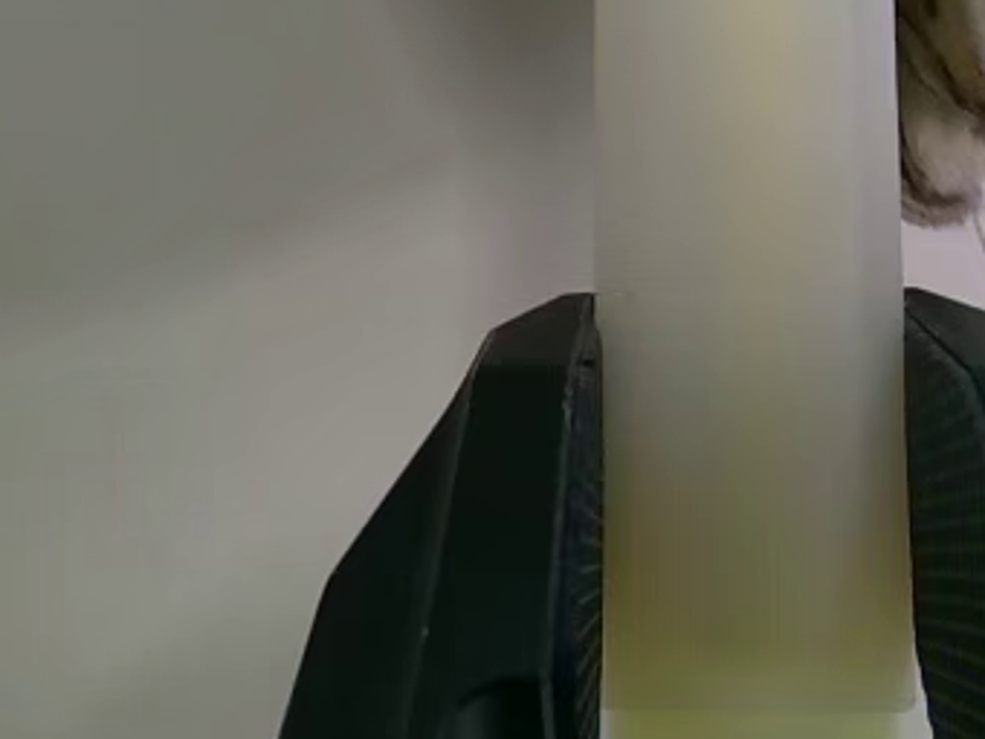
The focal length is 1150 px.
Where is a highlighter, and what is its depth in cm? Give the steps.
Pixel: (743, 134)
Endpoints: (601, 173), (897, 168)
Apparent size = √((897 − 601)² + (173 − 168)²) = 296 px
Real size ≈ 2.3 cm
Depth = focal length × real size / apparent size = 1150 × 2.3 / 296 = 8.9 cm
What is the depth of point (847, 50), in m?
0.09
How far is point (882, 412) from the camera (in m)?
0.09
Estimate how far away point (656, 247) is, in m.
0.09
